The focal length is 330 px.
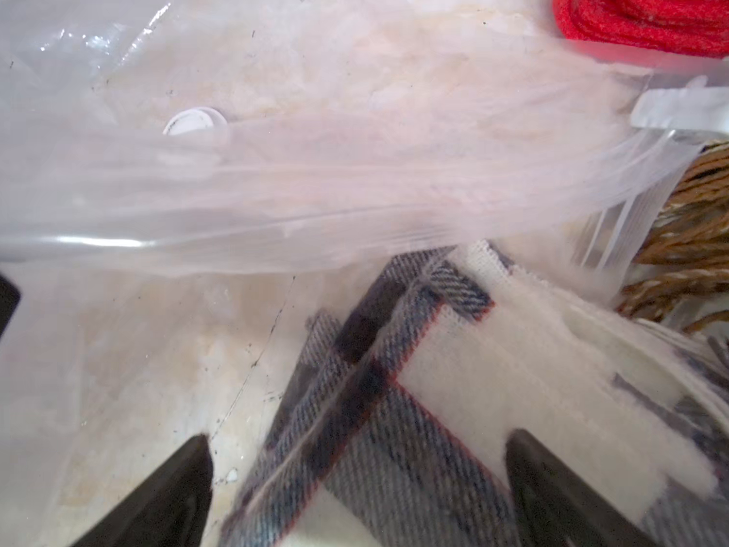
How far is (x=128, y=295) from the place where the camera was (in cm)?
21.7

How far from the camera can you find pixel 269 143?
0.24 m

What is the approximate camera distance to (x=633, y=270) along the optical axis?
0.615 ft

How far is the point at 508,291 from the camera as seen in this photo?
13.8 centimetres

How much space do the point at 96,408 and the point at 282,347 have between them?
0.12 meters

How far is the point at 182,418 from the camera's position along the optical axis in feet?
0.63

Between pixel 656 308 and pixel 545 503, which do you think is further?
pixel 656 308

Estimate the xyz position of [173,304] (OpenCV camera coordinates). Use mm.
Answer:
(-127, 19, 212)

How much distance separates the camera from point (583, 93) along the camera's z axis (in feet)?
0.72

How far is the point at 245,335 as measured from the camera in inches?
7.90

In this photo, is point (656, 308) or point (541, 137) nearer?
point (656, 308)

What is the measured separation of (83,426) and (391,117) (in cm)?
27.6

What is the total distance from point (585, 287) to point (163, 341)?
25.7 cm

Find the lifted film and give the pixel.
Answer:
(289,200)

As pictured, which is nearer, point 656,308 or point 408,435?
point 408,435

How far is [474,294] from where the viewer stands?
138 mm

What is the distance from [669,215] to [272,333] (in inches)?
9.23

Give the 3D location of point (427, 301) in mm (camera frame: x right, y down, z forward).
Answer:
(26, 11, 139)
